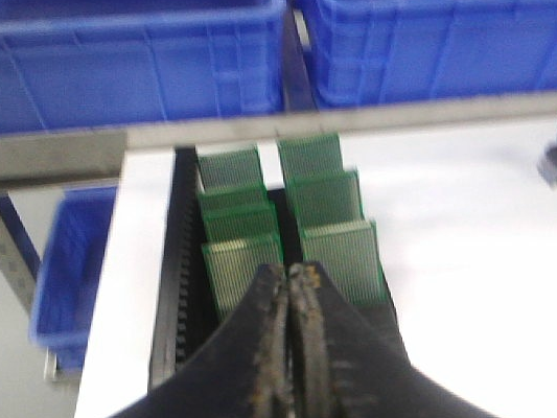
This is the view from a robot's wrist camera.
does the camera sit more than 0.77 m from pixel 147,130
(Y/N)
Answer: N
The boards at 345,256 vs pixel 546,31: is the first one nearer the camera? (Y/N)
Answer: Y
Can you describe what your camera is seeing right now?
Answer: I see green rectangular panels standing in two columns in a black holder on a white surface, with blue bins around it and a dark gripper at the bottom of the view.
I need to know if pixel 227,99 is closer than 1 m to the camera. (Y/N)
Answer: Y
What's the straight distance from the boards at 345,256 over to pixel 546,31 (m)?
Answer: roughly 0.385 m
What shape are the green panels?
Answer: Flat and rectangular
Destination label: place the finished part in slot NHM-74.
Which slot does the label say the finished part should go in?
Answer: NHM-74
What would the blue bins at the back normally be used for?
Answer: Storing or carrying items
